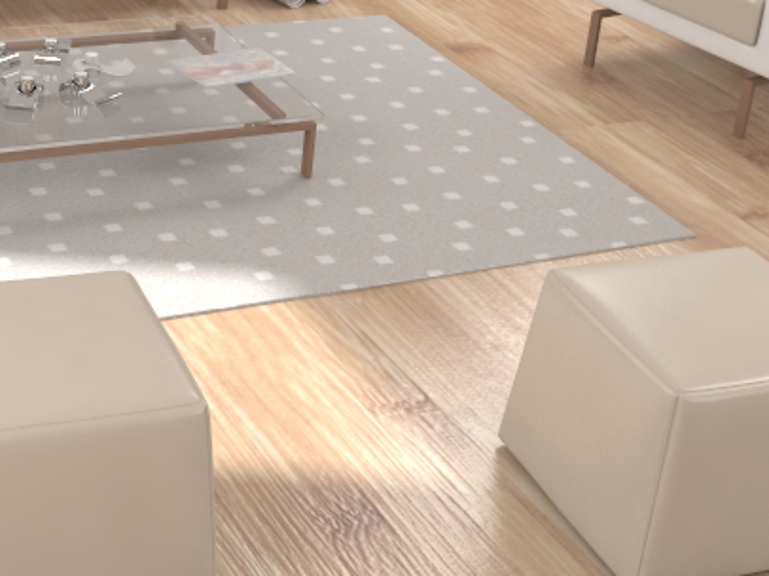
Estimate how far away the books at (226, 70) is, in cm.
422.6
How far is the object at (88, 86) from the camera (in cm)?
395.4
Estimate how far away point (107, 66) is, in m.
4.073
